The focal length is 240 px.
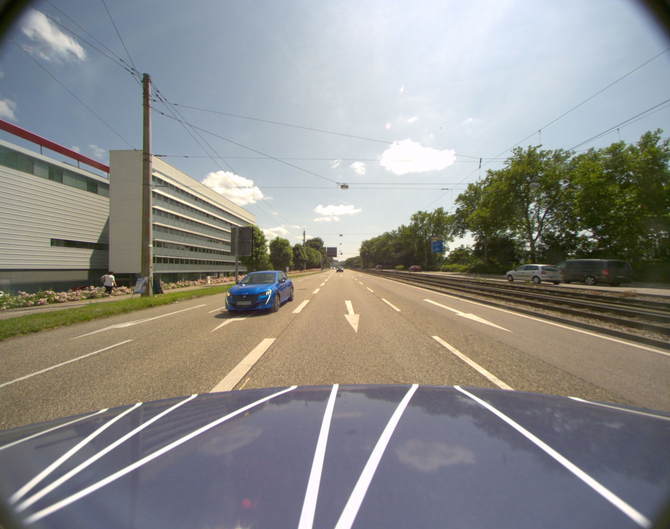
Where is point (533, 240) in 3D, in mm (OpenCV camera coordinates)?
(26097, -3587, 31154)

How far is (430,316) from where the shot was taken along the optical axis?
7590mm

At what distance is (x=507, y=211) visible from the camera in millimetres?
28080

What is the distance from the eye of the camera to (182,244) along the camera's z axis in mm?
57514

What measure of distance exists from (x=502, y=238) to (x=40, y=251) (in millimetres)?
81733

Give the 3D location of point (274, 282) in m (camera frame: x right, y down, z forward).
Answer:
(-2.31, 0.60, 8.87)

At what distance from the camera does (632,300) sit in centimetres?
993

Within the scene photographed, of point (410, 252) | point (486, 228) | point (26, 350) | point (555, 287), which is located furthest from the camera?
point (410, 252)

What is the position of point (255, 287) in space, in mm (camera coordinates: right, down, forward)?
(-2917, 749, 8530)

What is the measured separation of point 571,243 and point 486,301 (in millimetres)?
27775

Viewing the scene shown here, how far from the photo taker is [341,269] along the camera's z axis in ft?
201

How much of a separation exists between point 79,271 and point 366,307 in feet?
227

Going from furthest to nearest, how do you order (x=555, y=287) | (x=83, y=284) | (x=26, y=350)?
(x=83, y=284)
(x=555, y=287)
(x=26, y=350)

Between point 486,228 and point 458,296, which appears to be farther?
point 486,228

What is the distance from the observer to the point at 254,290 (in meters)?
8.09

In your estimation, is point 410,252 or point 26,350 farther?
point 410,252

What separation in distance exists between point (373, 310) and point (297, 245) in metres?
52.3

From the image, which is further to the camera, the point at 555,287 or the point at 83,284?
the point at 83,284

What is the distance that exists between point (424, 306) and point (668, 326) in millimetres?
6045

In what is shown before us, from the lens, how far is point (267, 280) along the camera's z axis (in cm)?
1074

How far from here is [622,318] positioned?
23.2 ft

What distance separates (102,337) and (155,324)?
1419 mm

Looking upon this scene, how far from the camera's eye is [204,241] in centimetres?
6655
